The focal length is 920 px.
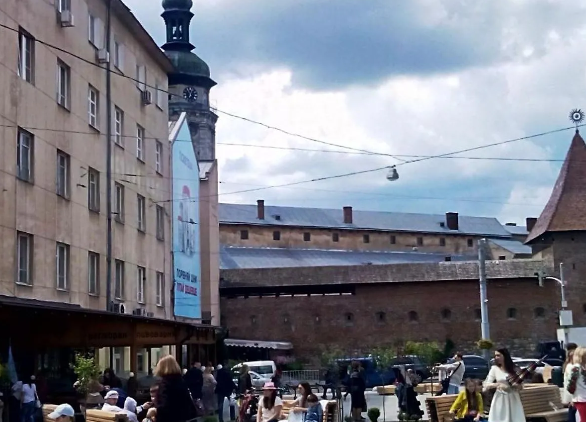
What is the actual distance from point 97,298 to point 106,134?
5092 millimetres

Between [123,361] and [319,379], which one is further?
[319,379]

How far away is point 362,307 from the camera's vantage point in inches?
2114

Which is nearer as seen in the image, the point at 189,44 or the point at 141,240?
the point at 141,240

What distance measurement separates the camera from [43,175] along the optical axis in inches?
923

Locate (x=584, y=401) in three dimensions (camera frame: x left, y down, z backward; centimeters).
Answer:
(-377, 246, -1191)

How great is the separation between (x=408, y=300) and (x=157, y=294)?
74.1ft

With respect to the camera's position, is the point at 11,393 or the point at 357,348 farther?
the point at 357,348

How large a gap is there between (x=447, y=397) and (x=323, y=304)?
40167 mm

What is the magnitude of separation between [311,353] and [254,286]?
5492 mm

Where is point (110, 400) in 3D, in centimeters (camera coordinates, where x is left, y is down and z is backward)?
(237, 247, -1192)

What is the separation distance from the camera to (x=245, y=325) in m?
54.5

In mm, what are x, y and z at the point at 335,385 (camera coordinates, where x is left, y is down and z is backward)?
(-1131, 4673, -24634)

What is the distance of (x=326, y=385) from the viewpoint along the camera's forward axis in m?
24.7

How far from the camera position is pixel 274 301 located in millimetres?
54474

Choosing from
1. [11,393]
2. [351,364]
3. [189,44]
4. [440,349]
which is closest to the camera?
[11,393]

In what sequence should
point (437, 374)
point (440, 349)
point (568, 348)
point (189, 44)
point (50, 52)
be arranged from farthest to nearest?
point (189, 44) → point (440, 349) → point (437, 374) → point (50, 52) → point (568, 348)

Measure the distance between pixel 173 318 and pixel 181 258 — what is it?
10.6 ft

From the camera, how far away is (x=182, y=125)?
39260 millimetres

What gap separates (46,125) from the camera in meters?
23.7

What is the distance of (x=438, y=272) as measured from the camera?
5483 cm

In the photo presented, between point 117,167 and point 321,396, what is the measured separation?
34.9ft

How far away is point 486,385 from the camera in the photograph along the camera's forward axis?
11619 mm
